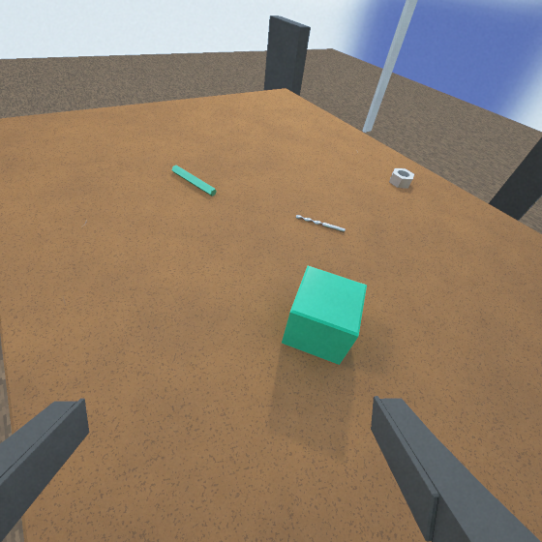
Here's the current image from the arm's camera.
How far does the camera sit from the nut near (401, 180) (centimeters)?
Approximately 36.7 centimeters.
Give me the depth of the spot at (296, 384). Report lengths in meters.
Approximately 0.190 meters.
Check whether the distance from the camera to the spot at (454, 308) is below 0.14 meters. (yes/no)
No.
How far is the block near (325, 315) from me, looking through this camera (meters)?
Approximately 0.177 meters.
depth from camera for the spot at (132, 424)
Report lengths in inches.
Approximately 6.5 inches.
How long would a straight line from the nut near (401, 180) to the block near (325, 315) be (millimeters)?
Approximately 272 millimeters.
